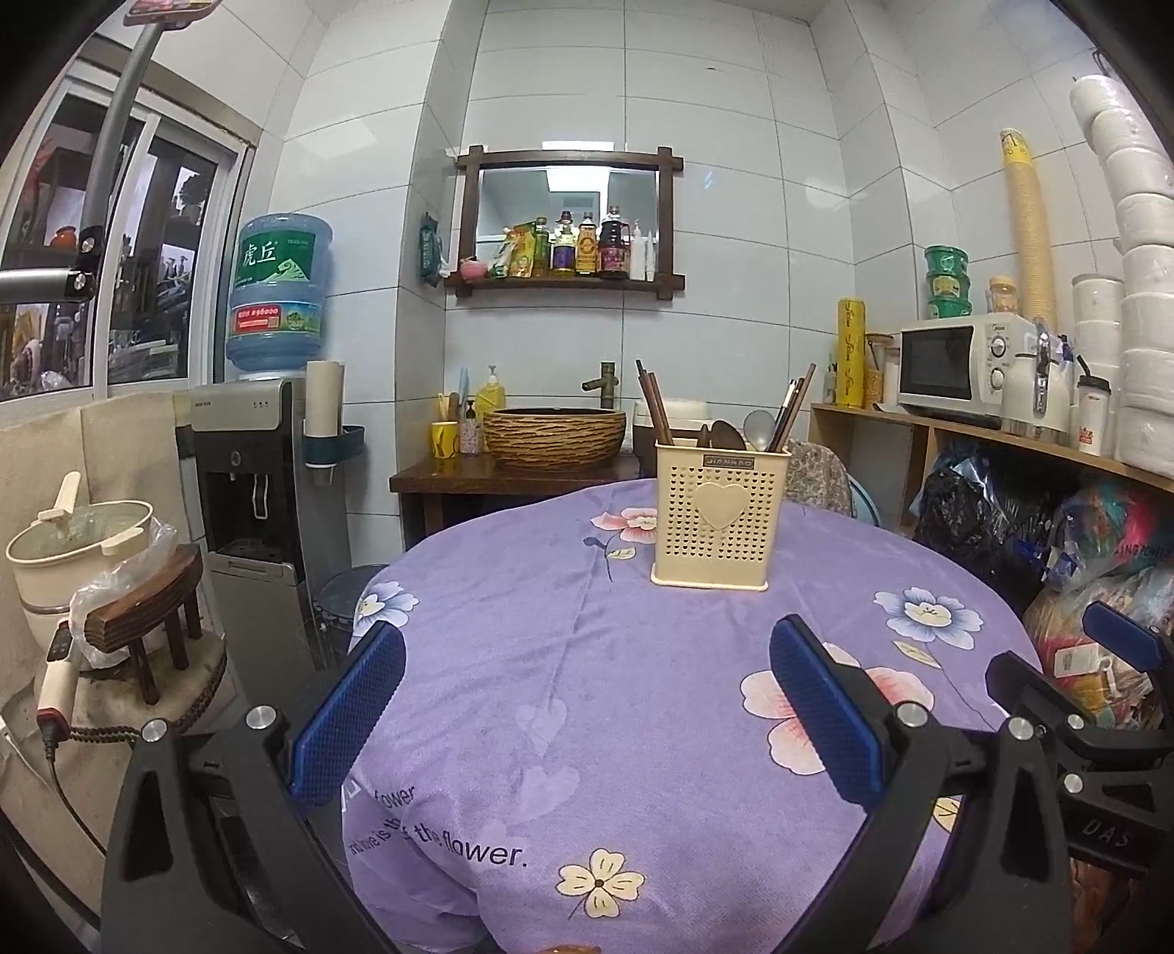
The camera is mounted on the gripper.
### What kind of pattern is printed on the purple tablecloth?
flowers, hearts and lettering

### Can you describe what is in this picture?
A tiled room with a cloth-covered round table holding a utensil basket, surrounded by a water dispenser, a sink under a mirror, and a shelf with a microwave, with black and blue gripper jaws in the foreground.

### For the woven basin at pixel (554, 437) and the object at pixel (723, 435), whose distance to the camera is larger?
the woven basin

